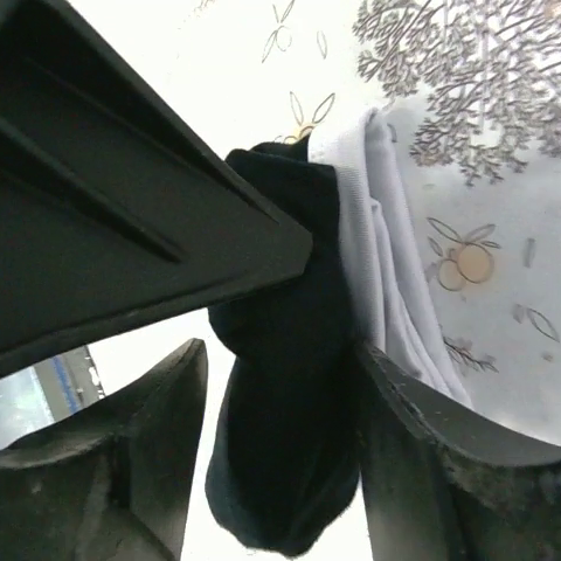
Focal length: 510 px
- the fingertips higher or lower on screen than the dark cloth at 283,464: higher
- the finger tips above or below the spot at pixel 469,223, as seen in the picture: below
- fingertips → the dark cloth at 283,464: 0.035 meters
